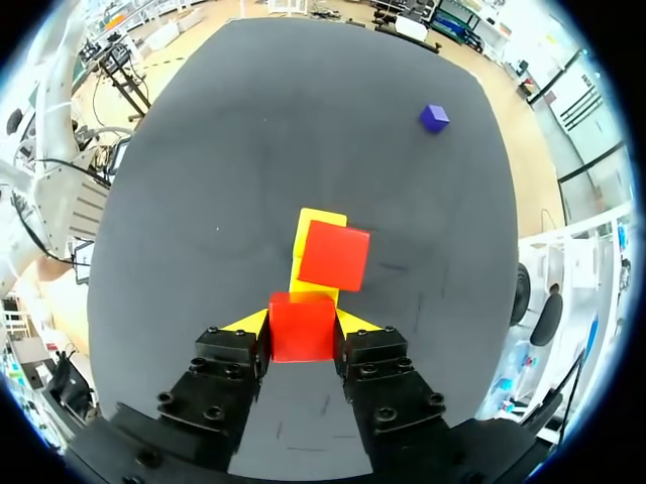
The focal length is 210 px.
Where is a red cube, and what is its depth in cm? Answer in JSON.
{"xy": [335, 254], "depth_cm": 10.0}
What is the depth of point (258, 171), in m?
0.231
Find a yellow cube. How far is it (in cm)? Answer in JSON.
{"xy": [308, 214], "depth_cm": 13.4}
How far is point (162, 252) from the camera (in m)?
0.210
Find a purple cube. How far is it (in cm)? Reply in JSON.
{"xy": [434, 116], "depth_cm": 23.0}
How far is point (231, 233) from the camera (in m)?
0.218
